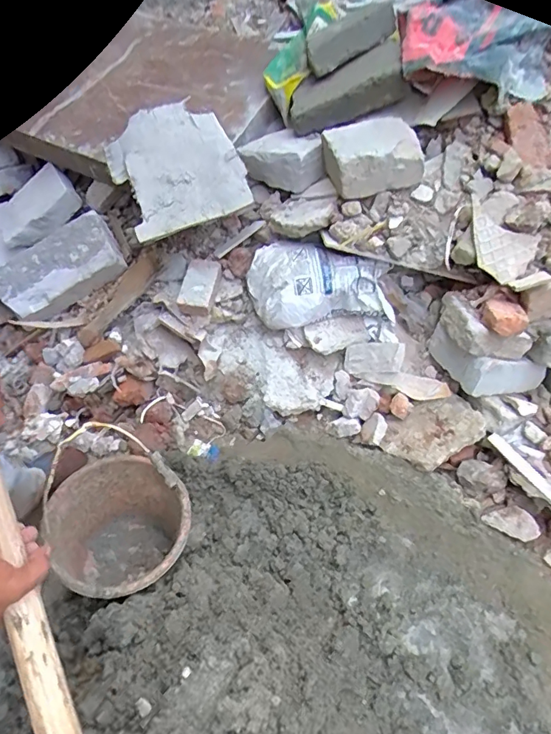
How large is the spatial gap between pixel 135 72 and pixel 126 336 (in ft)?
2.555

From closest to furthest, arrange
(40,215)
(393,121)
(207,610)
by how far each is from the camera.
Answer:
(207,610) → (393,121) → (40,215)

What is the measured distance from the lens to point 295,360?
1185 mm

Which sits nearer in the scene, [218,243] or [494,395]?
[494,395]

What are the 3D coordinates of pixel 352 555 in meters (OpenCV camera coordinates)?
(0.164, 0.402, 0.985)

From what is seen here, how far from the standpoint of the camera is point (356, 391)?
1.160 meters

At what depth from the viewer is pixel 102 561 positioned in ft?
3.264

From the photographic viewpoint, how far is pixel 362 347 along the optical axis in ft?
3.890

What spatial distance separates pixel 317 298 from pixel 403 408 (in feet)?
1.119

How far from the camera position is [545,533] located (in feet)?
3.108

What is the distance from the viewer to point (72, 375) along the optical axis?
117.9 cm

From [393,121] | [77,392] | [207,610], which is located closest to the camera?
[207,610]

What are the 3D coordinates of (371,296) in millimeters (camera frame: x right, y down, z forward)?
(237, -174, 1135)

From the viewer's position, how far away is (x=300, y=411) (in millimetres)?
1175

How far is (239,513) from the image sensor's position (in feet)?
3.424

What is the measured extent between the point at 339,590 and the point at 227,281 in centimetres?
76.9

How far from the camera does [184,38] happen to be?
51.62 inches

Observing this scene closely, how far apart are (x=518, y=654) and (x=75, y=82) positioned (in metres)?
1.738

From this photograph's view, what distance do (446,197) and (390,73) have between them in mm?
329

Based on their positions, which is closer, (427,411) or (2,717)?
(2,717)

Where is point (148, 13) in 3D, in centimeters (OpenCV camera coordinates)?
(-39.5, -110.2, 143.9)

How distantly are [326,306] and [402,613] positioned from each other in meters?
0.681
